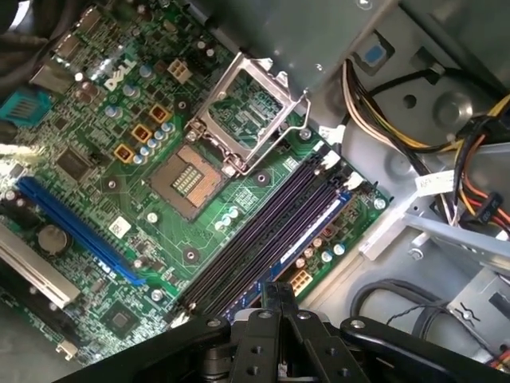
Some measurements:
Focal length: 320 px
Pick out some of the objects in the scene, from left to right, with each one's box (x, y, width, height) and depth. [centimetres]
green motherboard: [0, 1, 383, 364], 22.1 cm
black cable: [0, 33, 48, 20], 15.2 cm
metal CPU socket bracket: [186, 53, 124, 124], 21.8 cm
multicolored wire bundle: [342, 60, 168, 177], 21.6 cm
black cable: [350, 279, 95, 60], 23.0 cm

